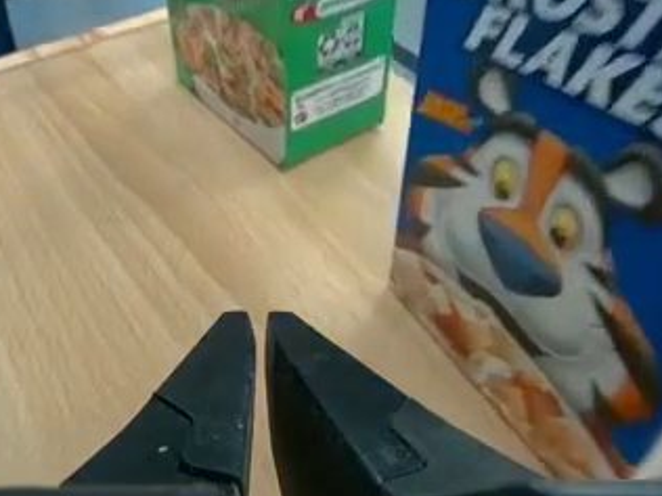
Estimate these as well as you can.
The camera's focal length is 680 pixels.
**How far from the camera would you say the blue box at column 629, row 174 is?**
10.8 centimeters or so.

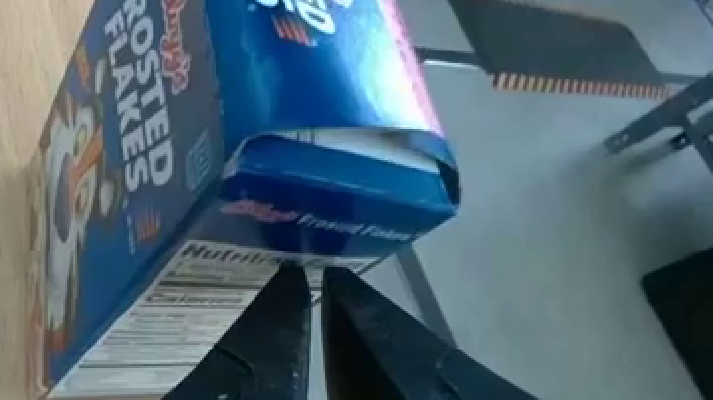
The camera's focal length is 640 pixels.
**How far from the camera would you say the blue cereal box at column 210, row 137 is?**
8.3 centimeters or so.

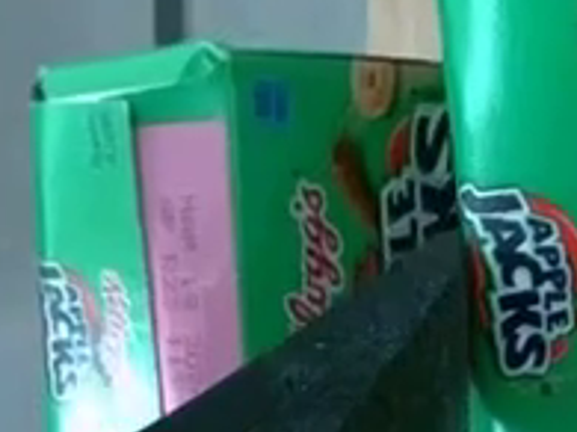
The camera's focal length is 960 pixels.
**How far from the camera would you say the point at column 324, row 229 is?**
14.2 centimeters or so.

